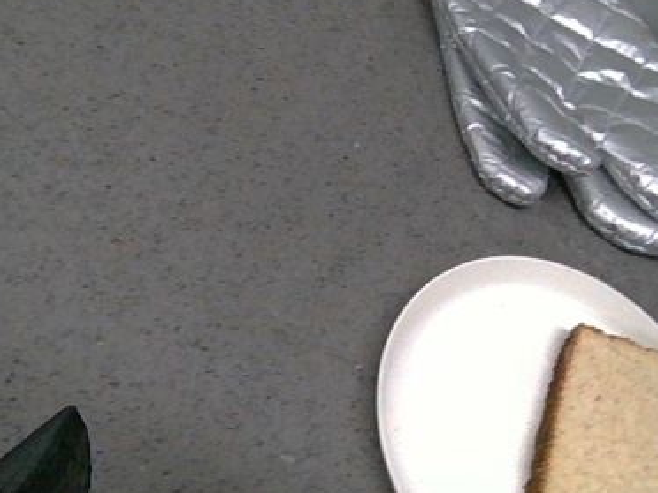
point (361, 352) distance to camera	0.342 meters
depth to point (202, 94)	0.408 meters
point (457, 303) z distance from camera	0.372 meters
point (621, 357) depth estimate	0.364 meters
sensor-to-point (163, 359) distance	0.310 meters
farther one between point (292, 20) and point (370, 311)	point (292, 20)
